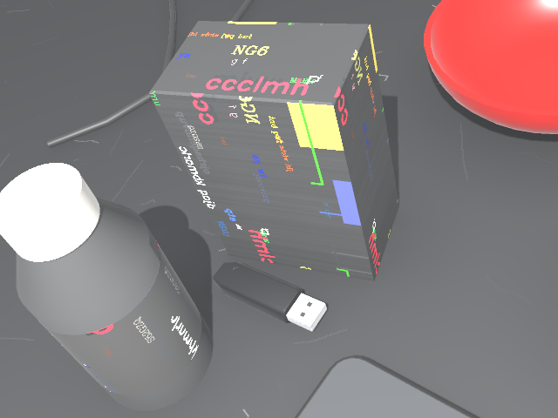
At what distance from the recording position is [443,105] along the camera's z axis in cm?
34.1

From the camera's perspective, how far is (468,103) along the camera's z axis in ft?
0.971

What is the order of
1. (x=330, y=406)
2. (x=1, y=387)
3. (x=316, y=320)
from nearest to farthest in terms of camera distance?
1. (x=330, y=406)
2. (x=316, y=320)
3. (x=1, y=387)

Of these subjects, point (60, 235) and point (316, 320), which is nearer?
point (60, 235)

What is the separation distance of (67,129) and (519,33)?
26.2cm

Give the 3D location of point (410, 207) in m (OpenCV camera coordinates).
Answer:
(0.059, -0.001, 0.304)

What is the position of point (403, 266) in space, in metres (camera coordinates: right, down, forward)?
(0.053, 0.024, 0.284)

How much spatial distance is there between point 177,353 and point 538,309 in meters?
0.138

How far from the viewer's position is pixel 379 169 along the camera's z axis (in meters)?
0.268

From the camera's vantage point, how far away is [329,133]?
0.221 metres

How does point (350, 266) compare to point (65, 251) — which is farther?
point (350, 266)

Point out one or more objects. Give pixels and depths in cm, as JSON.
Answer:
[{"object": "USB stick", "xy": [268, 295], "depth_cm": 27.8}, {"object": "bottle", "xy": [104, 288], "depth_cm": 21.5}]

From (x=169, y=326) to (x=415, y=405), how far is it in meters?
0.092

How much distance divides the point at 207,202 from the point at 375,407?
0.348 feet

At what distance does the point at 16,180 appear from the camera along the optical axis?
216 millimetres

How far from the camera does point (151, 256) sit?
229 mm

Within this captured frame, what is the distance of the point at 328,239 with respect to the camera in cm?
27.0

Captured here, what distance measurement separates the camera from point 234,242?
0.979ft
